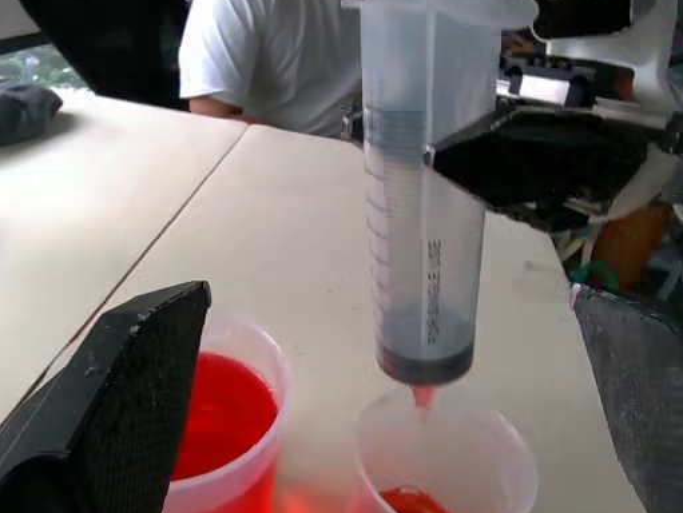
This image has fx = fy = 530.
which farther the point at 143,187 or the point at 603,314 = The point at 143,187.
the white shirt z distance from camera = 94 centimeters.
